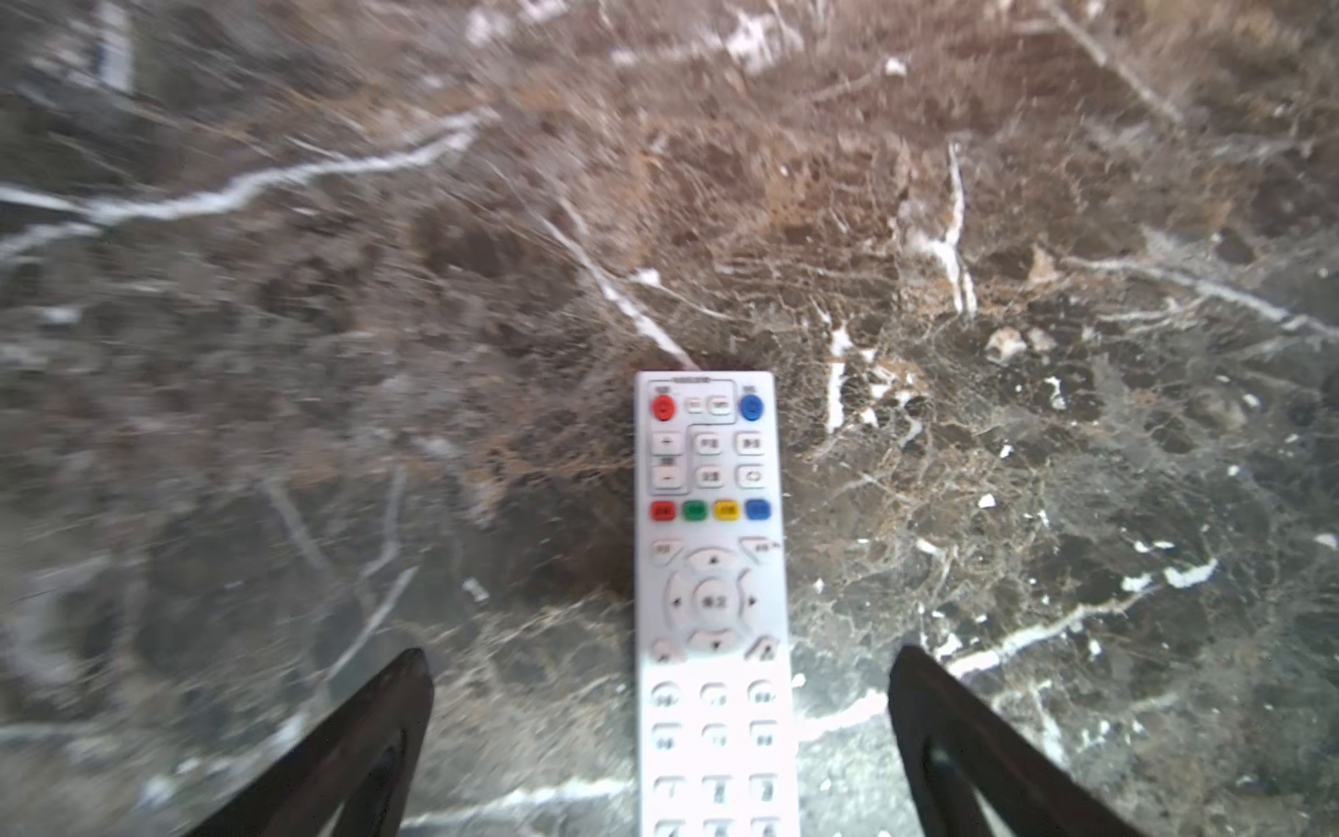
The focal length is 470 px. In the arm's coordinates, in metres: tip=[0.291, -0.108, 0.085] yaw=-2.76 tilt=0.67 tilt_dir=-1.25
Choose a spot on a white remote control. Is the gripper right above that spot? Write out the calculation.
White remote control: at (713, 629)
Going straight down, the gripper lands at: (643, 611)
Gap right in the image ≈ 0.024 m
Gap up in the image ≈ -0.005 m
Image right, in the arm's axes = (cos(yaw), sin(yaw)) = (cos(-2.76), sin(-2.76)) = (-0.928, -0.372)
Image up, in the arm's axes = (-sin(yaw), cos(yaw)) = (0.372, -0.928)
Move = gap right × image right + gap up × image up = 0.024 × (-0.928, -0.372) + (-0.005) × (0.372, -0.928) = (-0.024, -0.004) m
Goal = tip + move = (0.291, -0.108) + (-0.024, -0.004) = (0.267, -0.112) m
Length of the move = √((-0.024)² + (-0.004)²) = 0.024 m
Lined up (within 0.02 m)? 0.024 ≥ 0.02, so no
